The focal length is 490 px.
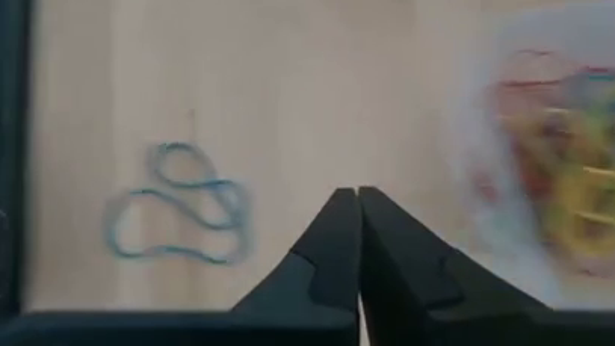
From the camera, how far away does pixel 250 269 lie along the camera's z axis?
266mm

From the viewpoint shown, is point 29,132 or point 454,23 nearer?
point 29,132

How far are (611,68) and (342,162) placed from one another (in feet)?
0.61

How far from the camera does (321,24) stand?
301 millimetres

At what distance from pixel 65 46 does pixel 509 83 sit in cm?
27.2

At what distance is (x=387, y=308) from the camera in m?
0.08

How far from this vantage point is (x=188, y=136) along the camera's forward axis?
279 millimetres

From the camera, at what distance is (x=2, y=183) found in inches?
10.37

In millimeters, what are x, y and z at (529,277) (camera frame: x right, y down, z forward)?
(122, 57, 276)

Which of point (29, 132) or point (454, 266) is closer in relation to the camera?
point (454, 266)

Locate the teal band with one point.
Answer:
[180, 203]

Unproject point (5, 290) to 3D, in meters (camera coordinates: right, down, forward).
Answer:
(-0.155, 0.060, 0.250)

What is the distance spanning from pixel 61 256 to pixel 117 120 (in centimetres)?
7.9

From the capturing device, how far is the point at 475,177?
28.6 centimetres

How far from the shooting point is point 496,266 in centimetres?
27.5

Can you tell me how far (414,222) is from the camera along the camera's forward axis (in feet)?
0.29

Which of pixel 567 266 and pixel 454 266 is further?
pixel 567 266

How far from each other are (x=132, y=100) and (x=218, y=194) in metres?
0.08
